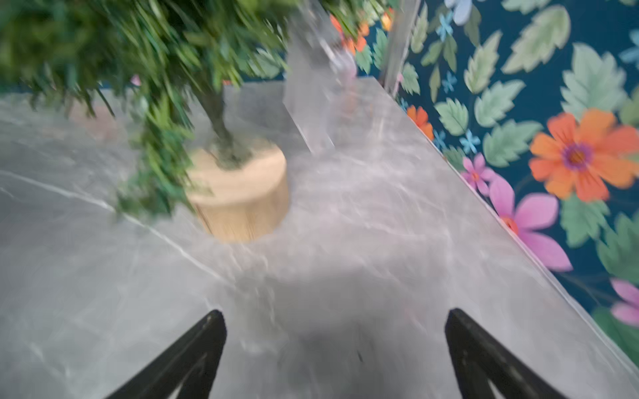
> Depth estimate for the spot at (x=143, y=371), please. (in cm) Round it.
7 centimetres or so.
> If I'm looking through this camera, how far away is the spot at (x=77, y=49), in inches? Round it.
Approximately 4 inches.
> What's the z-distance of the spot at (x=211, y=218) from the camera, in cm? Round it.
Roughly 19 centimetres from the viewpoint.
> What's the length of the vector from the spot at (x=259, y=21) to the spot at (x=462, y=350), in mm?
Just about 153 millimetres.
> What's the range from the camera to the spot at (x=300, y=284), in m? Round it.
That's 0.20 metres.
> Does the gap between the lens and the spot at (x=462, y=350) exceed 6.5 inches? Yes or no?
no
